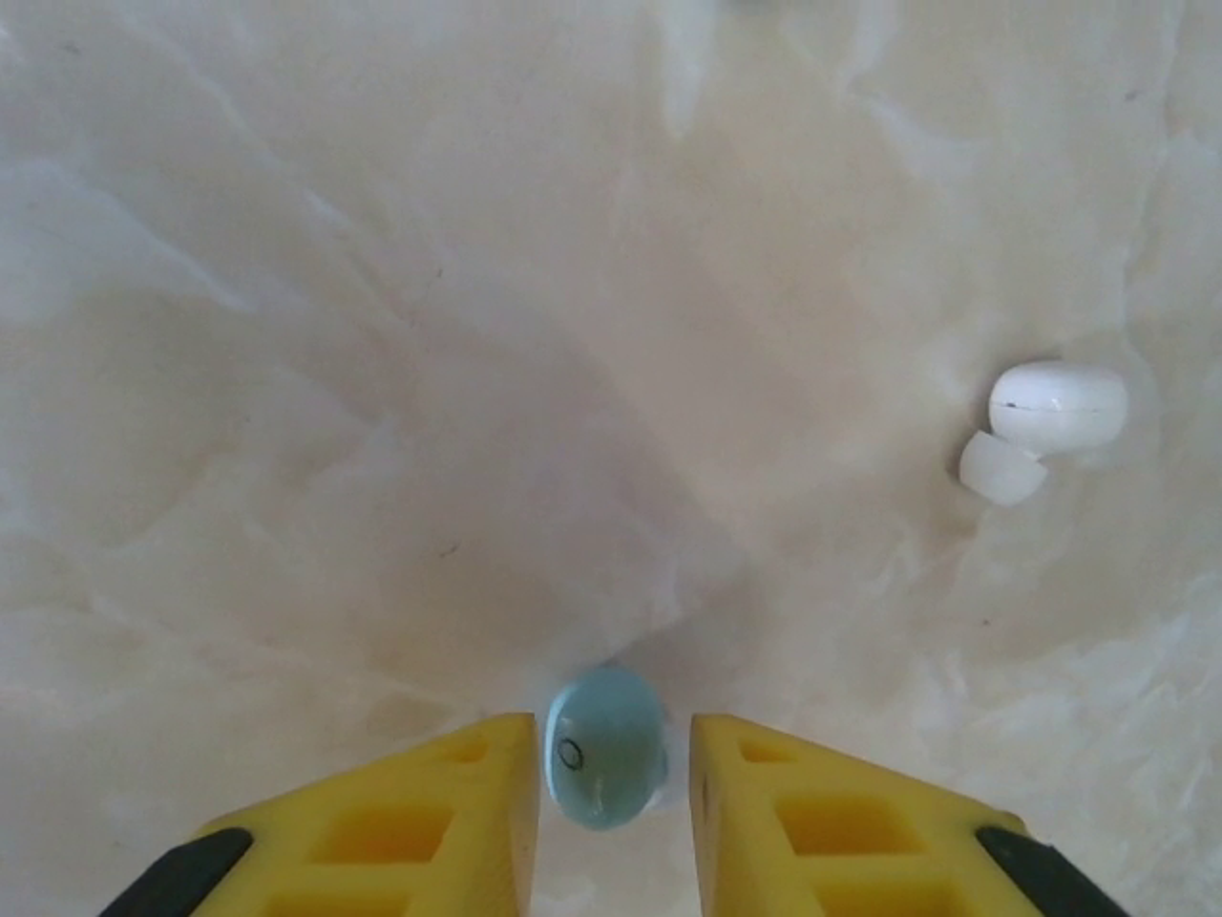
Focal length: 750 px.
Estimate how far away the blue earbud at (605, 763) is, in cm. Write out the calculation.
Physical size ~ 2.1 cm
Opposite edges: (605, 665), (605, 830)
Apparent size = 830 - 665 = 165 px
Distance = focal length * physical size / apparent size = 750 * 2.1 / 165 = 9.5 cm
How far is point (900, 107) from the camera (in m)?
0.10
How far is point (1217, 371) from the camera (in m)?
0.14
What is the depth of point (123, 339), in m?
0.07
